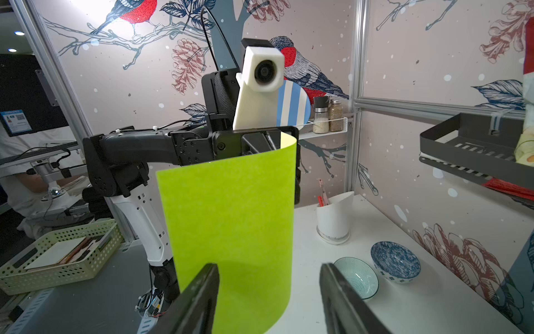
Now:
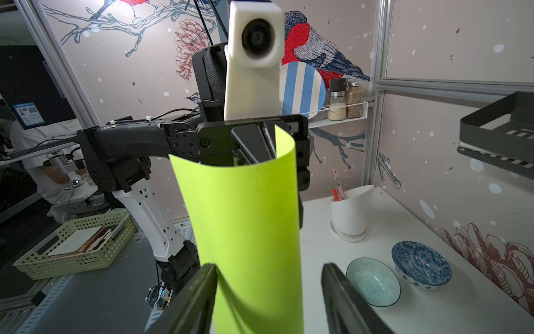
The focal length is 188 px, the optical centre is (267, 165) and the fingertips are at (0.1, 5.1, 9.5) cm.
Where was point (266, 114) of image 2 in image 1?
[266, 125]
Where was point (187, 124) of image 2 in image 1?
[194, 133]
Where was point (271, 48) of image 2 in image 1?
[274, 78]
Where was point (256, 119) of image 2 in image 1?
[259, 129]
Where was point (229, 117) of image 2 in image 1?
[237, 127]
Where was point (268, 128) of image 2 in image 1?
[271, 135]
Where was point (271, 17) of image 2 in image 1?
[276, 59]
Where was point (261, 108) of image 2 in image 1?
[263, 120]
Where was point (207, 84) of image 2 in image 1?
[213, 100]
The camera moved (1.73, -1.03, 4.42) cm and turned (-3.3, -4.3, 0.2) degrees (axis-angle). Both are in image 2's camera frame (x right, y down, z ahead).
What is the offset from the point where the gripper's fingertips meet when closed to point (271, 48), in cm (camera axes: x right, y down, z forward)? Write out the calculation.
In image 1: (274, 78)
Lens distortion: small
Corrected for the turn = (274, 78) rotated by (3.3, 4.3, -0.2) degrees = (288, 64)
Disparity in x = 288 - 271 = 17 px
Pixels from centre = 288 - 267 = 21 px
Depth = (focal length · move right - pixels from centre · move ahead) / disparity = (188 · 1.73 - 21 · 4.42) / 17 = (325.24 - 92.82) / 17 = 232.42 / 17 = 13.7 cm
Right of the camera ≈ 0.2 cm
Down from the camera ≈ -8.0 cm
Offset = (right, down, depth) - fingertips = (0.2, -8.0, 13.7) - (0.1, 5.1, 9.5) = (0.1, -13.1, 4.2) cm
Between the fingers? no
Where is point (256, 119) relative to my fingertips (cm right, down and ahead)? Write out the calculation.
In image 1: (259, 129)
Lens distortion: small
Corrected for the turn = (259, 129) rotated by (3.3, 4.3, -0.2) degrees = (273, 118)
Disparity in x = 273 - 256 = 17 px
Pixels from centre = 273 - 267 = 6 px
Depth = (focal length · move right - pixels from centre · move ahead) / disparity = (188 · 1.73 - 6 · 4.42) / 17 = (325.24 - 26.52) / 17 = 298.72 / 17 = 17.6 cm
Right of the camera ≈ -1.0 cm
Down from the camera ≈ -4.0 cm
Offset = (right, down, depth) - fingertips = (-1.0, -4.0, 17.6) - (0.1, 5.1, 9.5) = (-1.1, -9.1, 8.1) cm
Between the fingers? no
